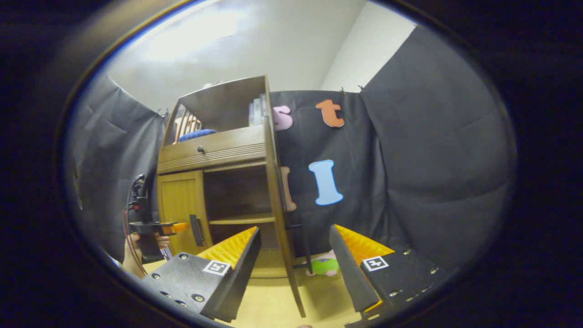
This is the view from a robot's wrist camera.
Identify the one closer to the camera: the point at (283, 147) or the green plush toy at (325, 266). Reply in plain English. Comparing the point at (283, 147) and the green plush toy at (325, 266), the smaller distance from the camera belongs to the green plush toy at (325, 266).
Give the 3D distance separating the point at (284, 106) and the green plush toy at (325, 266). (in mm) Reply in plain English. The Euclidean distance from the point at (284, 106) to the green plush toy at (325, 266) measures 1160 mm.
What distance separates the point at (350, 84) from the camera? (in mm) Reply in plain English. The point at (350, 84) lies at roughly 1380 mm from the camera.
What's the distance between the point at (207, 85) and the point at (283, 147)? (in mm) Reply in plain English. The direct distance between the point at (207, 85) and the point at (283, 147) works out to 736 mm.
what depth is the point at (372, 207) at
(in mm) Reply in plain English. Judging by eye, the point at (372, 207) is 828 mm from the camera.
